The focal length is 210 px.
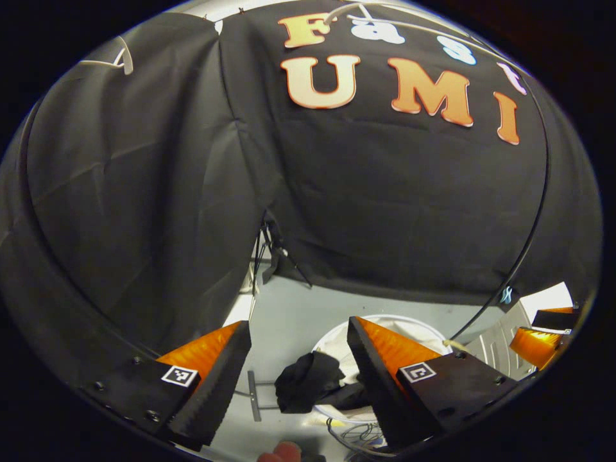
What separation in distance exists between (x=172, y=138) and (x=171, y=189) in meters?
0.21

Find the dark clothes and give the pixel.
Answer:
(308, 382)

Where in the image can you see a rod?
(253,394)

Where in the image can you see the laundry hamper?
(398, 321)

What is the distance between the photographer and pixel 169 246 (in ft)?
1.93

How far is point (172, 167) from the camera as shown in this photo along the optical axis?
55.7 centimetres

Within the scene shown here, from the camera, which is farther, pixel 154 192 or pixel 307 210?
pixel 307 210

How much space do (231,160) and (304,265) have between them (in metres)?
0.69

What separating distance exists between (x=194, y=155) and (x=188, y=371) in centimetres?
78.2

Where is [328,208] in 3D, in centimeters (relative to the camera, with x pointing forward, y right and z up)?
(87.4, 9.0, 11.1)

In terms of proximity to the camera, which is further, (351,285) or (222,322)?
(351,285)

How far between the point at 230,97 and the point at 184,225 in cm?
65.2

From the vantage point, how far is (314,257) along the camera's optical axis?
104.4 cm

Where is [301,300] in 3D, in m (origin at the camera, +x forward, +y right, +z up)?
(0.961, -0.027, -0.391)

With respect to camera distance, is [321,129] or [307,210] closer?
[321,129]

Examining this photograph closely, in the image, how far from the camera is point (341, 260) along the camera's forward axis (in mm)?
1012

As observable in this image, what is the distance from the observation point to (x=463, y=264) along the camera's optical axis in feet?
2.74

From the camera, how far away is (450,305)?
96.4cm

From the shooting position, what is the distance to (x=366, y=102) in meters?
0.57

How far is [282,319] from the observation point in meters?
0.86
